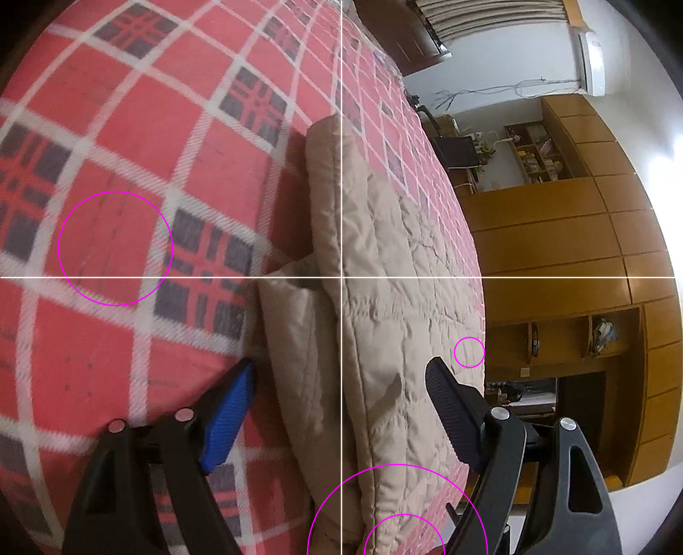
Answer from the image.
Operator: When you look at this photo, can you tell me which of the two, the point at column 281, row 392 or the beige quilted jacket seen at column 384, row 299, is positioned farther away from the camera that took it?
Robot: The beige quilted jacket seen at column 384, row 299
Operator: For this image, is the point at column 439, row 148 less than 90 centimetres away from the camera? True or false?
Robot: False
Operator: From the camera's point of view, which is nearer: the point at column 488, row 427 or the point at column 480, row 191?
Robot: The point at column 488, row 427
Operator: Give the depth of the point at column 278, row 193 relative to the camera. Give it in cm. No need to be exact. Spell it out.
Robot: Twelve centimetres
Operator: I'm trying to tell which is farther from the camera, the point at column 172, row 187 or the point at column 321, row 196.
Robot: The point at column 321, row 196
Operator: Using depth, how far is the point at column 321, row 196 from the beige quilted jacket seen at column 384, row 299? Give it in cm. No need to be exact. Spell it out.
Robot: Six centimetres
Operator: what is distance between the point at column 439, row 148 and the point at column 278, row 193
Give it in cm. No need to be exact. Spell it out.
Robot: Two hundred thirty-nine centimetres
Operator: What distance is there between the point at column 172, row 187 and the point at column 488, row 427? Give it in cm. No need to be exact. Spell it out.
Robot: Fourteen centimetres
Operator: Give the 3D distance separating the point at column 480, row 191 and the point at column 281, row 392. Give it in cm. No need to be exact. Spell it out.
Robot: Two hundred seventy-nine centimetres
